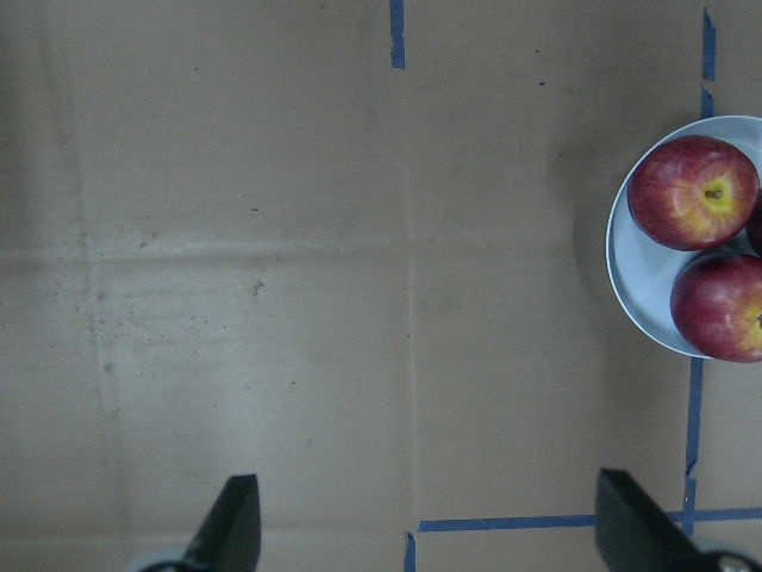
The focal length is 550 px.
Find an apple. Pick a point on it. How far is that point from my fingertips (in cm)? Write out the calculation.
Where the fingertips would meet: pixel (424, 487), depth ≈ 16.0 cm
Apple: pixel (692, 193), depth ≈ 36.1 cm
Ahead = object depth − fingertip depth = 36.1 − 16.0 = 20.1 cm
Right of the fingertips ≈ 19.1 cm
Down from the fingertips ≈ -12.0 cm
Distance = √(ahead² + right² + down²) = √(20.1² + 19.1² + (-12.0)²) = 30.2 cm
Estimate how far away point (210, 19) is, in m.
0.410
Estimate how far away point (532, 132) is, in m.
0.423
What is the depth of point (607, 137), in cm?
42.4
